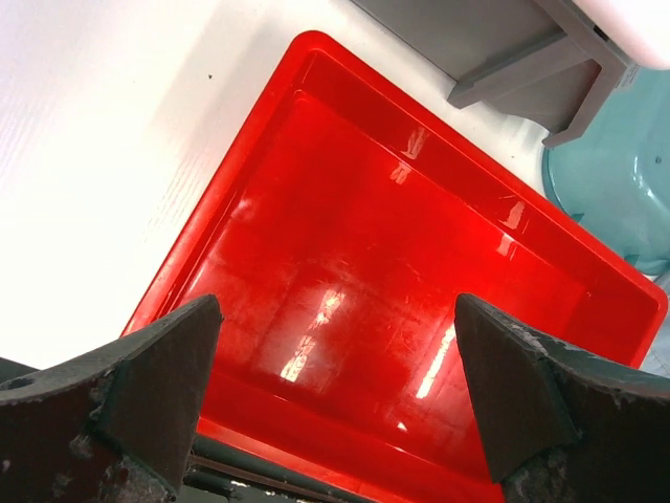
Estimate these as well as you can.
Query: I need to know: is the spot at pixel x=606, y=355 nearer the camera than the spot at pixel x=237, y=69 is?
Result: Nope
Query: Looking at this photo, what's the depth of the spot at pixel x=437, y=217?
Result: 406 millimetres
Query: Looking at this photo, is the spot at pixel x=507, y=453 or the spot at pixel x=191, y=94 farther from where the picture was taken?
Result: The spot at pixel x=191, y=94
